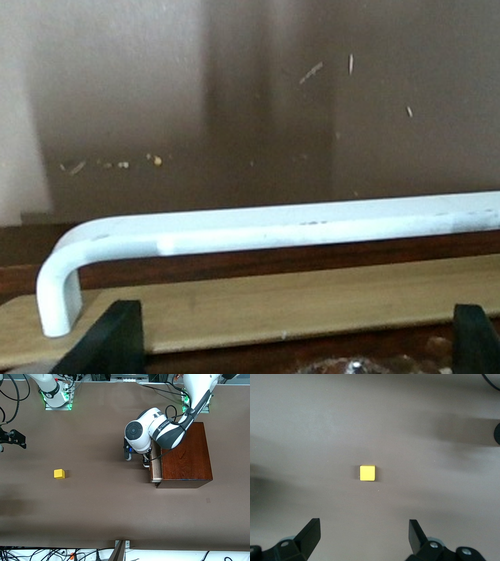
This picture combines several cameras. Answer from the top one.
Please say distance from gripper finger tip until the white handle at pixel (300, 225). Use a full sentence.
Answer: Right now, the white handle at pixel (300, 225) is 3.0 cm from the gripper tips.
